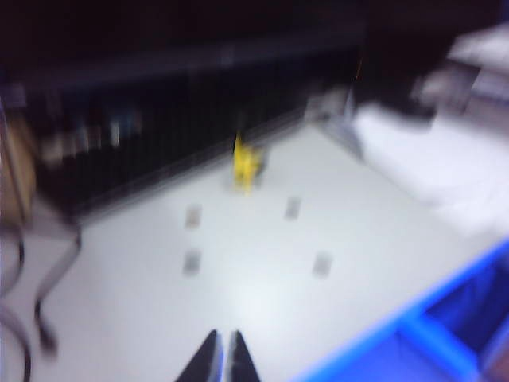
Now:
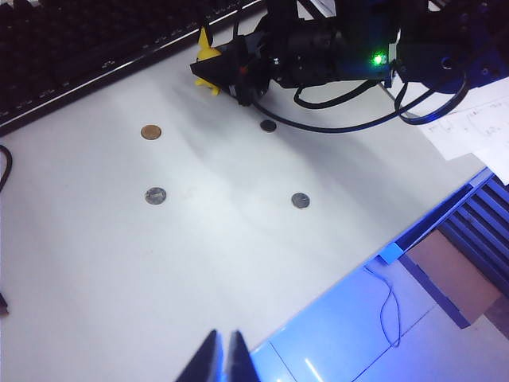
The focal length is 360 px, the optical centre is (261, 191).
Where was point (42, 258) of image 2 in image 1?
[94, 313]
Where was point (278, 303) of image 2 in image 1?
[298, 352]
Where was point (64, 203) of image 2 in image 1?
[119, 273]
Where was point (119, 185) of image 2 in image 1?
[163, 258]
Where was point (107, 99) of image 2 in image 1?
[162, 200]
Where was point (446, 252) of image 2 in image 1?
out of view
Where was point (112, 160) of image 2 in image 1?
[160, 241]
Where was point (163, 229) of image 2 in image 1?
[195, 290]
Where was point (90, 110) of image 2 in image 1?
[148, 209]
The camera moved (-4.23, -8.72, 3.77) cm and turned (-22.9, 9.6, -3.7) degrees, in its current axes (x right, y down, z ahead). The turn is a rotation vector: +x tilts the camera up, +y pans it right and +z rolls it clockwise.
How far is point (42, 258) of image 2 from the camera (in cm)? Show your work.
Match in image 1: (94, 313)
Lens distortion: small
Corrected for the turn = (94, 313) rotated by (22.9, -9.6, 3.7) degrees = (21, 155)
Disparity in y = 155 − 258 = -103 px
Pixels from centre = 155 − 191 = -36 px
Depth = (focal length × move down − pixels from centre × move ahead) ÷ disparity = (360 × (-8.72) − (-36) × 3.77) ÷ (-103) = (-3139.2 − (-135.72)) ÷ (-103) = -3003.48 ÷ (-103) = 29.2 cm
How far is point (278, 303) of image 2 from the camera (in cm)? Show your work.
Match in image 1: (298, 352)
Lens distortion: small
Corrected for the turn = (298, 352) rotated by (22.9, -9.6, 3.7) degrees = (231, 198)
Disparity in y = 198 − 303 = -105 px
Pixels from centre = 198 − 191 = 7 px
Depth = (focal length × move down − pixels from centre × move ahead) ÷ disparity = (360 × (-8.72) − 7 × 3.77) ÷ (-105) = (-3139.2 − 26.39) ÷ (-105) = -3165.59 ÷ (-105) = 30.1 cm
